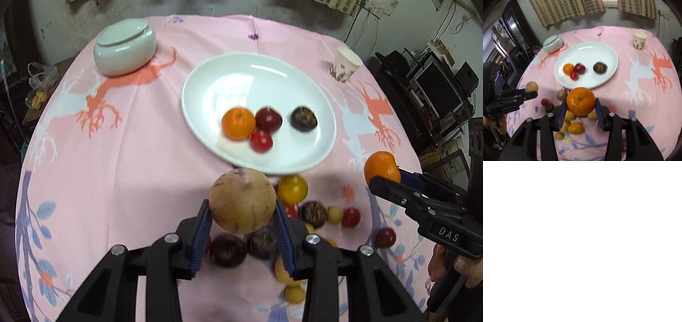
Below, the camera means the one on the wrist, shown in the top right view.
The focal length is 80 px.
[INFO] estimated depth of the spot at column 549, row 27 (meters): 0.937
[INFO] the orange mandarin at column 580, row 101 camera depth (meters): 0.100
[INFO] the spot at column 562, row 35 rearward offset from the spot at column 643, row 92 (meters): 0.375
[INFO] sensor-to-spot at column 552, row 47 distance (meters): 0.411
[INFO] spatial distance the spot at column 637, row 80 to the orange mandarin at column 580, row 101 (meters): 0.218
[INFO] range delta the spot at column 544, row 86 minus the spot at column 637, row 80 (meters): 0.112
